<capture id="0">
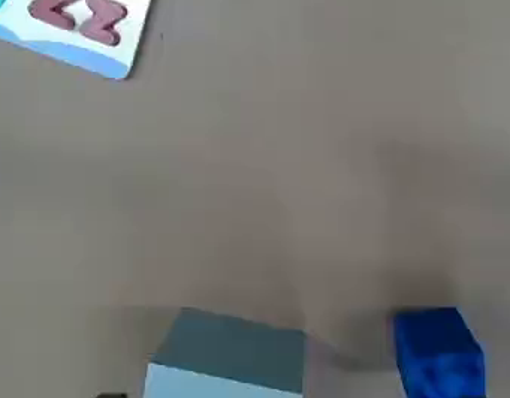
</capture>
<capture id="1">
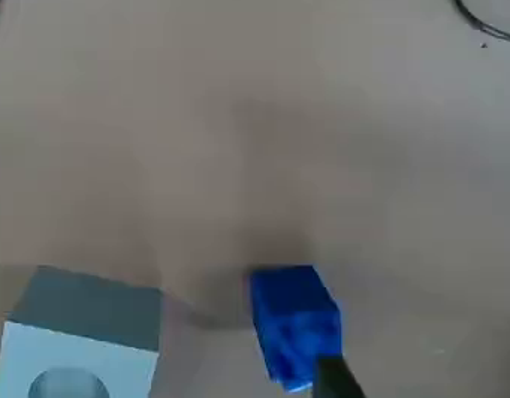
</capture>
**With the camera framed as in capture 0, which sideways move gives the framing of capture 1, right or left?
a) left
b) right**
b) right

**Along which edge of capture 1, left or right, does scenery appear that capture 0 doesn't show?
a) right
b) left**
a) right

